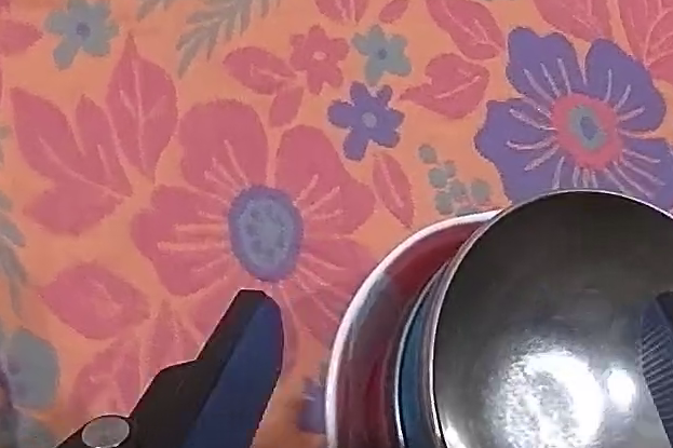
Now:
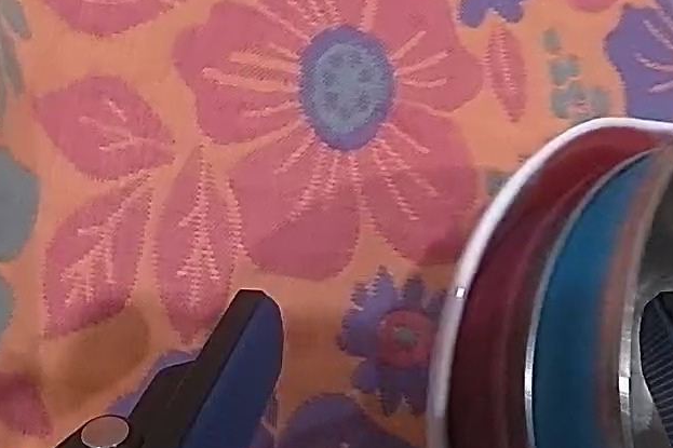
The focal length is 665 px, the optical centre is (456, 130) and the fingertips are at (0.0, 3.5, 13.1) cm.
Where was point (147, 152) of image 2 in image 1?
[129, 313]
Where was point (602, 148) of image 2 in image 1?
[440, 246]
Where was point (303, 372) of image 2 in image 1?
out of view
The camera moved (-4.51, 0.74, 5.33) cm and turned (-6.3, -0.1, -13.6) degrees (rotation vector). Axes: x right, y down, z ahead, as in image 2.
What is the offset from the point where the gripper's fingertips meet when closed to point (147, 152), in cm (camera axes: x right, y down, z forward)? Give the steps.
In image 1: (129, 313)
Lens distortion: too large to triangulate
Depth ~ 17.1 cm
Right of the camera ~ -8.6 cm
Down from the camera ~ 0.6 cm
Offset = (right, down, depth) - fingertips = (-8.6, 0.6, 17.1) - (0.0, 3.5, 13.1) = (-8.6, -2.9, 4.0) cm
Between the fingers? no
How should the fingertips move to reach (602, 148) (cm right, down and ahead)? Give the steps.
In image 1: (440, 246)
Lens distortion: small
Corrected for the turn = (440, 246) rotated by (6.3, 0.1, 13.6) degrees = (423, 166)
Disparity in x = 423 - 602 = -179 px
Pixels from centre = 423 - 456 = -33 px
Depth = (focal length * move right - pixels from centre * move ahead) / disparity = (665 * (-4.51) - (-33) * 5.33) / (-179) = (-2999.15 - (-175.89)) / (-179) = -2823.26 / (-179) = 15.8 cm
Right of the camera = (x - centre x) * depth / focal length = (602 - 456) * 15.8 / 665 = 3.5 cm
Down from the camera = (y - centre y) * depth / focal length = (148 - 130) * 15.8 / 665 = 0.4 cm
Offset = (right, down, depth) - fingertips = (3.5, 0.4, 15.8) - (0.0, 3.5, 13.1) = (3.5, -3.1, 2.7) cm
Between the fingers? no
